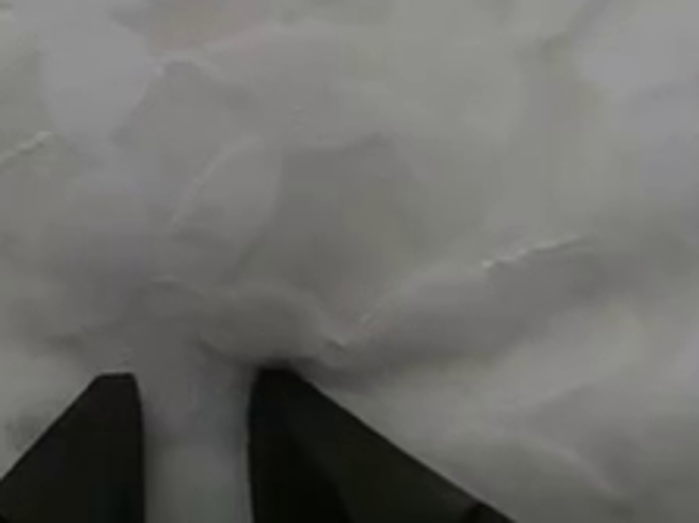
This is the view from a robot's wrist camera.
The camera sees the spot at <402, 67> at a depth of 0.109 metres.
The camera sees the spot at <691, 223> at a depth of 0.111 metres.
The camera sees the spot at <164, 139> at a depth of 0.105 metres.
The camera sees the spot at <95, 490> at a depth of 0.074 metres.
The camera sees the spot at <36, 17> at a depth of 0.104 metres.
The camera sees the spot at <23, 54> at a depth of 0.104 metres.
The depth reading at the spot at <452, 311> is 0.110 metres.
